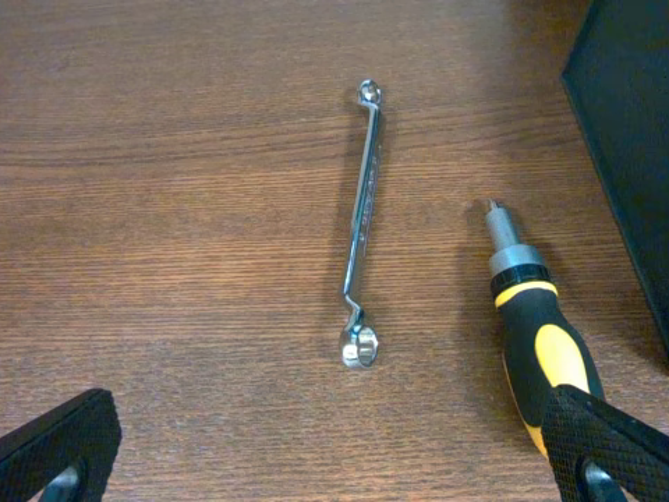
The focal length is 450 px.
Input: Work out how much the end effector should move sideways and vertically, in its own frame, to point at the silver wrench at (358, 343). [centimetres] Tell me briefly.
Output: It's 1cm right and 5cm down in the gripper's frame.
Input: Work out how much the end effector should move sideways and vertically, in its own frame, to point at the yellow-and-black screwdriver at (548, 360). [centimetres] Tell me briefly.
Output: Move the gripper 8cm right and 3cm down.
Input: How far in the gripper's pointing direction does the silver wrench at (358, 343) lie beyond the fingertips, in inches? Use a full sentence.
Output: The approach-axis offset between the TCP and the silver wrench at (358, 343) is 3in.
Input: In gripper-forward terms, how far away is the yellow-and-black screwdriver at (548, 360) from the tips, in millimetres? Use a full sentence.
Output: Moving straight along its axis, the tool tip reaches the level of the yellow-and-black screwdriver at (548, 360) after 55mm.
